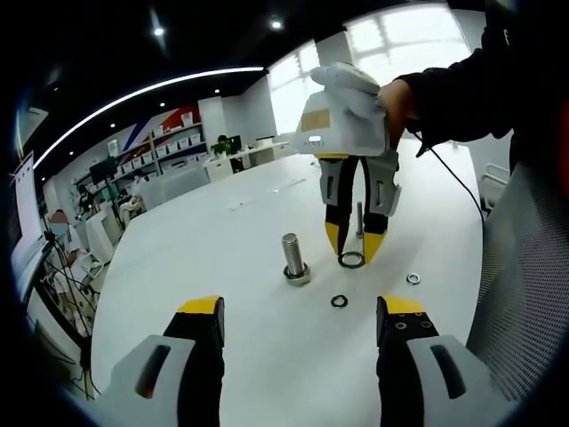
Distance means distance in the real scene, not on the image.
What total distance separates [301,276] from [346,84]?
0.681ft

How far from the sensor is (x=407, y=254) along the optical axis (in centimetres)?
23.5

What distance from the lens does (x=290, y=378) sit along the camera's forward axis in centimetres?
12.2

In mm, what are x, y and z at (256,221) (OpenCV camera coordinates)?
(-90, 8, 430)

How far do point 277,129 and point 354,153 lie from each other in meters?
4.55

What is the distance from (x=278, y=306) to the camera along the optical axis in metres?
0.20

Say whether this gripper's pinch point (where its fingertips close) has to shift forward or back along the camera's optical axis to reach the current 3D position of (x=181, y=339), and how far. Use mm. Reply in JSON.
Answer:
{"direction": "back", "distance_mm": 63}

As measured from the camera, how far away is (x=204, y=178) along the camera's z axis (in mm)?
1042

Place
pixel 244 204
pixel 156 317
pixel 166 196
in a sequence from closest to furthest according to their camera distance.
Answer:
pixel 156 317 < pixel 244 204 < pixel 166 196

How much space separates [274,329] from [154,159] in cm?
547.7

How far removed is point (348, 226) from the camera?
227 millimetres

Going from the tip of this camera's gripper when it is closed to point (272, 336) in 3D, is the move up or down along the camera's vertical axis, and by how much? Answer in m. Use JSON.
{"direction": "down", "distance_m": 0.066}

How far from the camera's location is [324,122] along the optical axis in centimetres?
11.6

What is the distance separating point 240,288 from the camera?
0.24m

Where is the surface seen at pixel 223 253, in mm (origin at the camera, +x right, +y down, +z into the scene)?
(-133, 66, 328)

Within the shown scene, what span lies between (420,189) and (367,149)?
0.43 meters

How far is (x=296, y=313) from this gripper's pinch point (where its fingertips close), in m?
0.09

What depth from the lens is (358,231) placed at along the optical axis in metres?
0.30

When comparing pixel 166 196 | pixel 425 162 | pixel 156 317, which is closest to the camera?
pixel 156 317

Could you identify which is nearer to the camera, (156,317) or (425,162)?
(156,317)

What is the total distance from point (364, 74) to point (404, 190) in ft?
1.38

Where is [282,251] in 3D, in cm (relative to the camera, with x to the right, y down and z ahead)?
(-2.2, 5.6, 30.6)

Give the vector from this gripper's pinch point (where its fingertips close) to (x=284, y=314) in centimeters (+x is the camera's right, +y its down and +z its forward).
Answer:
(-1.6, 5.1, 7.7)

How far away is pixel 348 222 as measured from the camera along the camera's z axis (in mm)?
223

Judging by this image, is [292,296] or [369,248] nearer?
[369,248]

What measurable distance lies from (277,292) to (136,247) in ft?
1.63

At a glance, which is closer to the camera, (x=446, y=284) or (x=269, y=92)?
(x=446, y=284)
